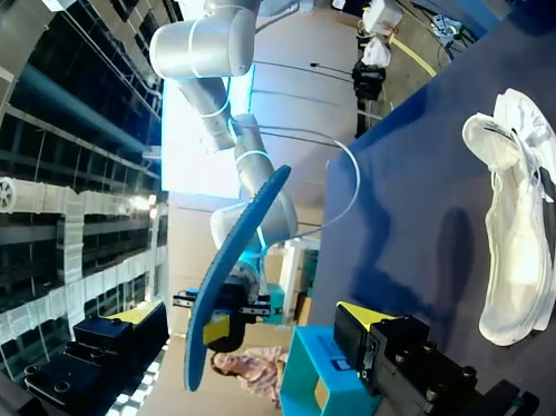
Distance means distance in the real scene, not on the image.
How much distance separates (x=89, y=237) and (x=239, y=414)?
13.992ft

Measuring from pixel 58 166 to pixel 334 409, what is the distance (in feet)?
15.225

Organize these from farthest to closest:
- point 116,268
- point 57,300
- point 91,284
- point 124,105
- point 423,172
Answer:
1. point 116,268
2. point 124,105
3. point 91,284
4. point 57,300
5. point 423,172

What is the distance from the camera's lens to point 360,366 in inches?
2.77

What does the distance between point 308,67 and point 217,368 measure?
2993mm

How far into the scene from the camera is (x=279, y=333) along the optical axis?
2.515 meters

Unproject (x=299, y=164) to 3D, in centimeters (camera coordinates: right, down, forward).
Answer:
(20.4, -41.6, 220.6)

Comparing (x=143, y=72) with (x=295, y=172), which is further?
(x=143, y=72)

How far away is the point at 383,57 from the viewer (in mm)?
1749

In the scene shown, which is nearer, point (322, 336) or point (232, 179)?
point (322, 336)

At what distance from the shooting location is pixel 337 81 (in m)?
2.199

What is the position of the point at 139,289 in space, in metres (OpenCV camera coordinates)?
(-3.828, 2.299, 5.494)

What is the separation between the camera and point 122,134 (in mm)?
4015

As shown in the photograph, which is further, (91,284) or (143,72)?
(143,72)

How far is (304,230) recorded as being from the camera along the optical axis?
231.3 centimetres

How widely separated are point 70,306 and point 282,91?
16.463 ft

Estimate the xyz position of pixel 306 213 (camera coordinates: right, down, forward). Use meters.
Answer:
(0.283, 0.048, 2.286)

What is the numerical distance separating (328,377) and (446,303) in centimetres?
28.2

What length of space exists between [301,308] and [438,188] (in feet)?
5.803

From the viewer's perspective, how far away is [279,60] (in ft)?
6.951

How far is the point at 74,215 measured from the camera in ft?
10.048

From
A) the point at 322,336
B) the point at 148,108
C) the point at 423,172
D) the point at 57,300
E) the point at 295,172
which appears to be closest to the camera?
the point at 423,172

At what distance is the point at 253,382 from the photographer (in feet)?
5.120
